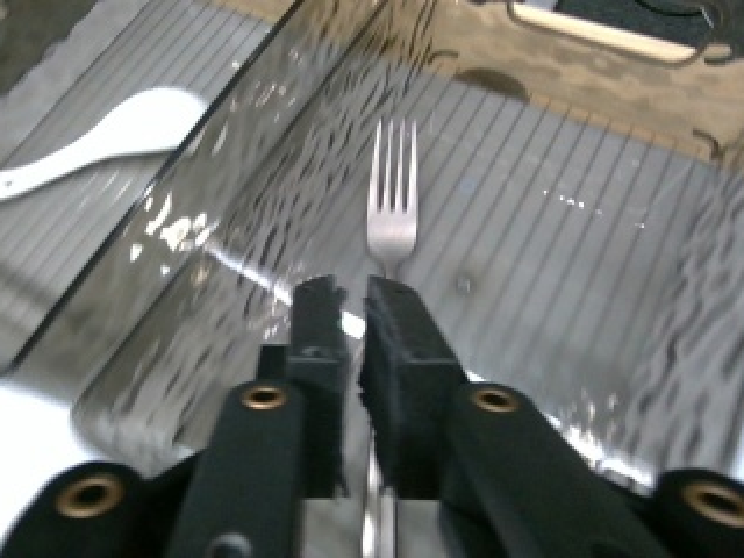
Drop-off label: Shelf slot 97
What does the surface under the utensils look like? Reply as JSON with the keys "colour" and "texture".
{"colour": "grey", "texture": "ribbed with parallel lines"}
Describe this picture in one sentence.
A black gripper reaches toward a metal fork in a see-through ribbed tray, with a white spoon off to the left.
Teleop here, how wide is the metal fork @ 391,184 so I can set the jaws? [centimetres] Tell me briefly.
Approximately 2.3 cm.
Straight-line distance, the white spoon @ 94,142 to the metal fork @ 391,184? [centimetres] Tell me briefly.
~15.9 cm
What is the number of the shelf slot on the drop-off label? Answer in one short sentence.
The shelf slot number is 97.
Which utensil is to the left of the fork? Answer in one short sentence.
A white spoon is to the left of the fork.
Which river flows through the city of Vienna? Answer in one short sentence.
The Danube flows through Vienna.
